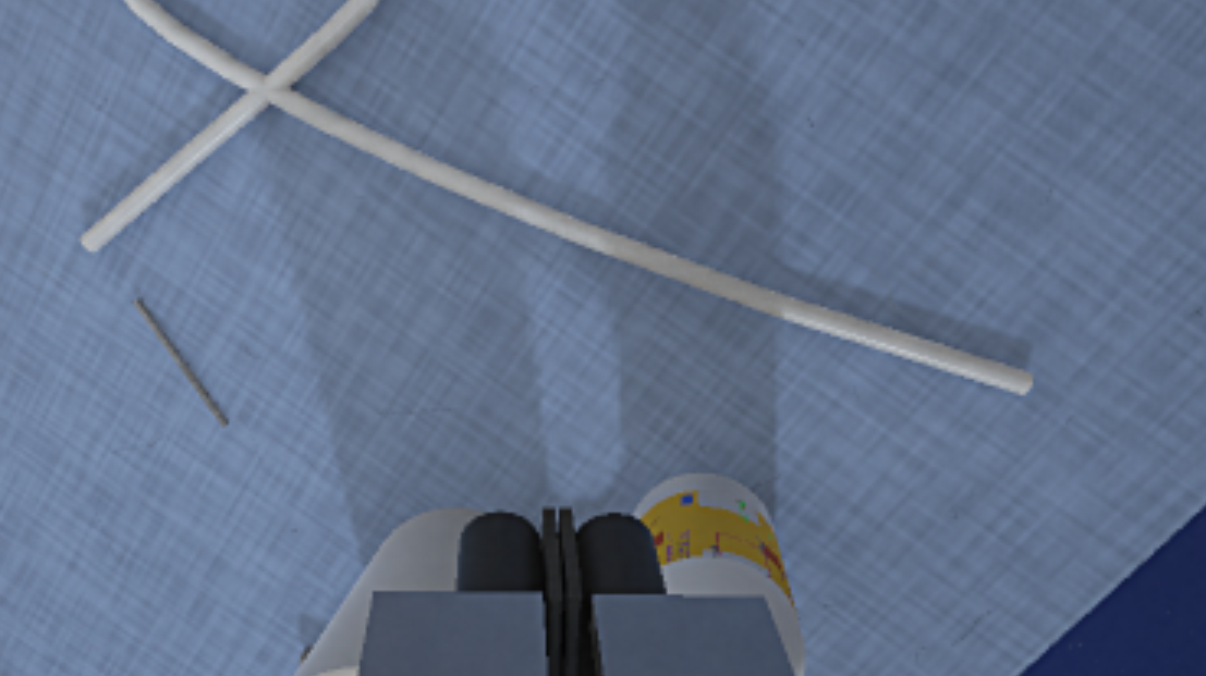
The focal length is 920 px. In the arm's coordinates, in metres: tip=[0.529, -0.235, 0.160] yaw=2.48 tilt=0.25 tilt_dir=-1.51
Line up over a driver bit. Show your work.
Driver bit: at (181, 360)
Spot straight below the gripper: (604, 364)
Gap right in the image ≈ -0.143 m
Gap up in the image ≈ -0.005 m
Image right, in the arm's axes = (cos(yaw), sin(yaw)) = (cos(2.48), sin(2.48)) = (-0.789, 0.614)
Image up, in the arm's axes = (-sin(yaw), cos(yaw)) = (-0.614, -0.789)
Move = gap right * image right + gap up * image up = -0.143 * (-0.789, 0.614) + (-0.005) * (-0.614, -0.789) = (0.116, -0.084) m
New position = tip + move = (0.529, -0.235) + (0.116, -0.084) = (0.645, -0.319) m
Length of the move = sqrt(0.116^2 + (-0.084)^2) = 0.143 m
Lined up already (within 0.02 m)? 0.143 >= 0.02, so no
